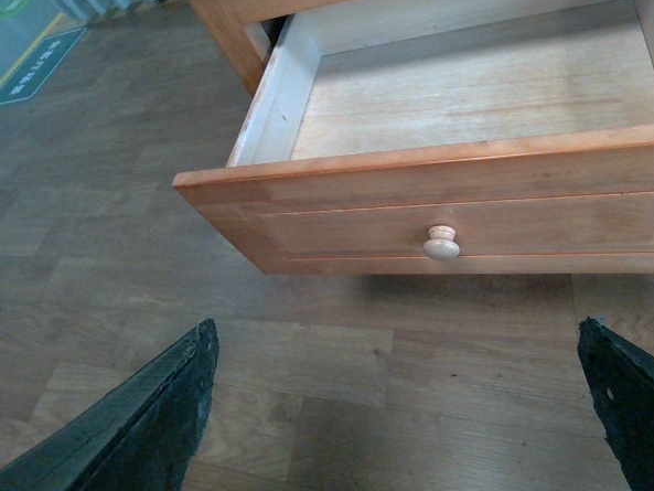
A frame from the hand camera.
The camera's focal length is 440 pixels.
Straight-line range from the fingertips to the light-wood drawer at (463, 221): 8.2 in.
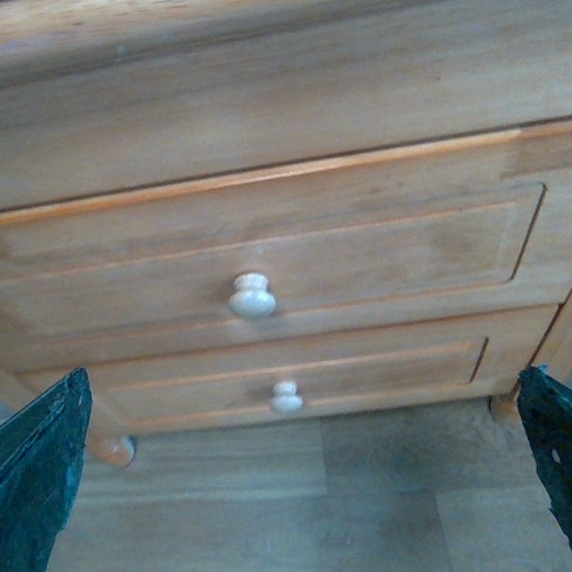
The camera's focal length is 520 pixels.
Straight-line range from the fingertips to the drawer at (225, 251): 6.5 in.
